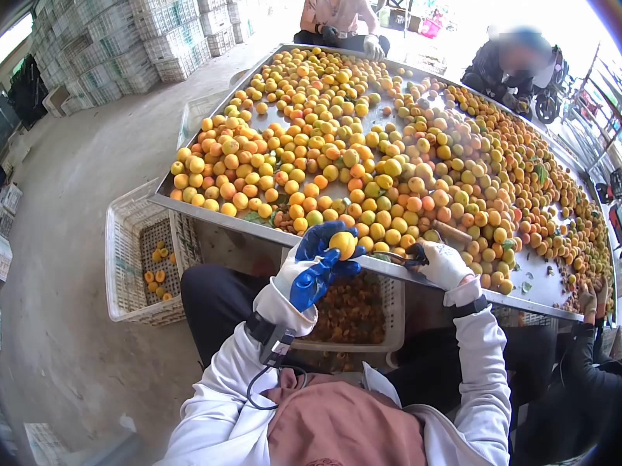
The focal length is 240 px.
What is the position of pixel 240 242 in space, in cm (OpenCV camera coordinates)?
(-29.0, 4.0, 95.5)

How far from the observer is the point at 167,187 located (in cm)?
60.5

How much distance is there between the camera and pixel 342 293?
0.807 meters

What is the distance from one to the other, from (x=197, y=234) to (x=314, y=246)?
0.776 metres

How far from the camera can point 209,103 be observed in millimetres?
1018

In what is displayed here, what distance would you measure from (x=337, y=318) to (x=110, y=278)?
32.32 inches

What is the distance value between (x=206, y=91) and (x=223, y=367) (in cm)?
175.3

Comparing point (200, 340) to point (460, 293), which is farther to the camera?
point (200, 340)

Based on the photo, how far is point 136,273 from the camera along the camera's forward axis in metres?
0.820

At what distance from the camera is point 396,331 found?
1.972ft

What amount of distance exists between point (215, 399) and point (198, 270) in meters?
0.255

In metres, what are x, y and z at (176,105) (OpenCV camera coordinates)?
(-0.985, -0.949, 1.366)

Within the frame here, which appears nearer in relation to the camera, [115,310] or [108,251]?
[115,310]

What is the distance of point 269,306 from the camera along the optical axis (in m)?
0.347

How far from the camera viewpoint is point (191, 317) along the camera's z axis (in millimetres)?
399

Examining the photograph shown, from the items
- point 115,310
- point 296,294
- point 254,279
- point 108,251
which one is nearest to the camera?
point 296,294

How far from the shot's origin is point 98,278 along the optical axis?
82.4 centimetres

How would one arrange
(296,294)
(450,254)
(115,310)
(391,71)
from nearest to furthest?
(296,294) → (450,254) → (115,310) → (391,71)

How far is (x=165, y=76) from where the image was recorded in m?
1.452

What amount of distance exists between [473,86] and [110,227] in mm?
1909

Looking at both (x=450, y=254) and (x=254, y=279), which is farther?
(x=254, y=279)

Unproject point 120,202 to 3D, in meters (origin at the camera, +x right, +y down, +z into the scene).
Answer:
(-0.811, -0.131, 0.773)

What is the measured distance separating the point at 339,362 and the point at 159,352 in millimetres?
731
